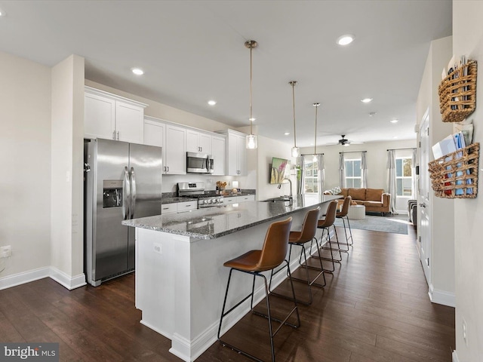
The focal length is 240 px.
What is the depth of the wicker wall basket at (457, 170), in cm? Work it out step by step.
Edges: (472, 143), (472, 198)
Actual span ≈ 28.7 cm
Span in the image = 198 - 143 = 55 px
Distance = focal length * actual span / span in the image = 240 * 28.7 / 55 = 125.2 cm
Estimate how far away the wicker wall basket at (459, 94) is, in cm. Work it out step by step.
Edges: (461, 63), (459, 122)
Actual span ≈ 31.8 cm
Span in the image = sqrt((461 - 459)^2 + (122 - 63)^2) = 59 px
Distance = focal length * actual span / span in the image = 240 * 31.8 / 59 = 129.4 cm
